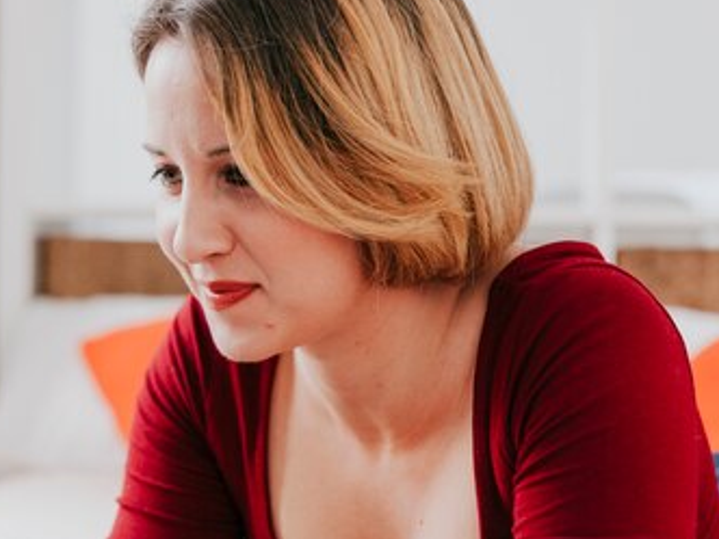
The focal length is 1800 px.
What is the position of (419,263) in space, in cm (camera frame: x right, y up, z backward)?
(4, 0, -117)

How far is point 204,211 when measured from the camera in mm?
1100

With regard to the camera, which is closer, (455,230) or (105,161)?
(455,230)

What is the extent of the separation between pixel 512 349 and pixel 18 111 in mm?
1778

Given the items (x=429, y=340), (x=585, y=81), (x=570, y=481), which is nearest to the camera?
(x=570, y=481)

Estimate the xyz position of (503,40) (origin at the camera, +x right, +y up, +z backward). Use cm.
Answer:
(22, 35, -280)

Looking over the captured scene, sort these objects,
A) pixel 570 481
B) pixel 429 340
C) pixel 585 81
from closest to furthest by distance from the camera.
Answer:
pixel 570 481 → pixel 429 340 → pixel 585 81

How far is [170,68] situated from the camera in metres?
1.13

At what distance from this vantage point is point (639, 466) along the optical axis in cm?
104

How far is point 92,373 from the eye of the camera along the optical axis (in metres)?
2.57

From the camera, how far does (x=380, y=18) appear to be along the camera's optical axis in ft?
3.65

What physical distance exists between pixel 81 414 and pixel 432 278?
4.81ft

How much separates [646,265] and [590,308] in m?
1.68

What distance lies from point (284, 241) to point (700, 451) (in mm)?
299

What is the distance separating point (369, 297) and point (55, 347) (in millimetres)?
1564

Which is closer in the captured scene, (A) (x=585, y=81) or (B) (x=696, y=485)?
(B) (x=696, y=485)

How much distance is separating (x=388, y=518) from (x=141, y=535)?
185mm

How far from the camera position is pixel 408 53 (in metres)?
1.12

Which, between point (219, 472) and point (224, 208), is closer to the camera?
point (224, 208)

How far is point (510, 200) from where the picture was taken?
1.20 meters

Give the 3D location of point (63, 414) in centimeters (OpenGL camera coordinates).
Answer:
(-43, -21, -258)

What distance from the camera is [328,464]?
1320mm

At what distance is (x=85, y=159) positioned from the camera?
9.68 feet
